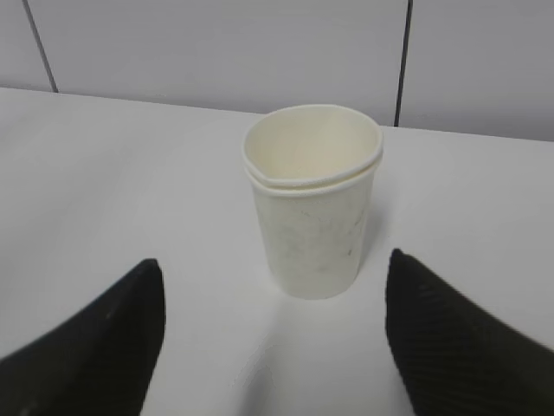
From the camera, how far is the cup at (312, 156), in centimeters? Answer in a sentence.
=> The distance between the lens and the cup at (312, 156) is 24.2 centimeters.
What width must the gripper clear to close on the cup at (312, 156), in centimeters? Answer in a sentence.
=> The width of the cup at (312, 156) is 6.0 centimeters.
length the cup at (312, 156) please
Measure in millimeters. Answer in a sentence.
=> Based on the photo, the length of the cup at (312, 156) is estimated at 105 millimeters.
